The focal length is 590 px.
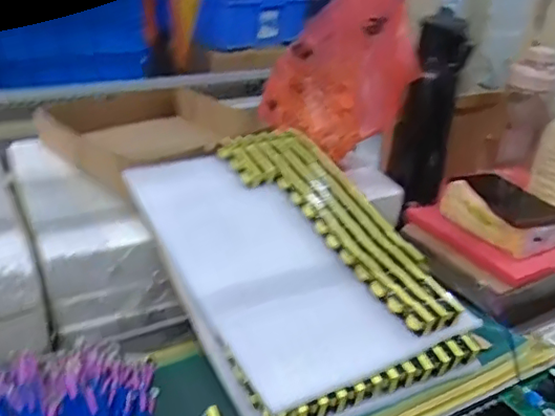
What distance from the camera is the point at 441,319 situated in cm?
52.5

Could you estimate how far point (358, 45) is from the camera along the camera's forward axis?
2.733ft

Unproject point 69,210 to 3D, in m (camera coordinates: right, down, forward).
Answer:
(-0.239, 0.003, 0.697)

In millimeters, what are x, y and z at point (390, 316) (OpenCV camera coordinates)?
(105, 101, 543)

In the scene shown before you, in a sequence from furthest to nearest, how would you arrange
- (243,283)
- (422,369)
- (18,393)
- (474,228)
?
(474,228), (243,283), (422,369), (18,393)

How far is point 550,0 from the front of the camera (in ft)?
2.864

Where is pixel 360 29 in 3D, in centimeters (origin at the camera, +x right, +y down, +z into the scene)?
(11.5, -24.5, 83.2)

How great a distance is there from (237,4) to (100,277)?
5.789ft

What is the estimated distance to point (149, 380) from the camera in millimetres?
520

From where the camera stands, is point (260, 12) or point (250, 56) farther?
point (260, 12)

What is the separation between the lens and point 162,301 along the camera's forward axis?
0.688 meters

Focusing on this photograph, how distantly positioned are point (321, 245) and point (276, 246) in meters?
0.047

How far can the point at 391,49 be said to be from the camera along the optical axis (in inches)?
30.78

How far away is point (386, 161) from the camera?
2.770ft

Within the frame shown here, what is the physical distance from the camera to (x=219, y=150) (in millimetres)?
715

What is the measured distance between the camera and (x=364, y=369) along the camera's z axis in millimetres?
492

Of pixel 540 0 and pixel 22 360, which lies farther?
pixel 540 0

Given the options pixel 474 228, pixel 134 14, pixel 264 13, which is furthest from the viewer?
pixel 264 13

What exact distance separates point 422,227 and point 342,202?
0.202 meters

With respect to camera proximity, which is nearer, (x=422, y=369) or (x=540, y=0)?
(x=422, y=369)

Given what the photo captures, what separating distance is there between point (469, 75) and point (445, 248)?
1.554 feet

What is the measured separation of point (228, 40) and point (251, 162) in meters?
1.716

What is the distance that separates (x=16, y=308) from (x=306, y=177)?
332 mm
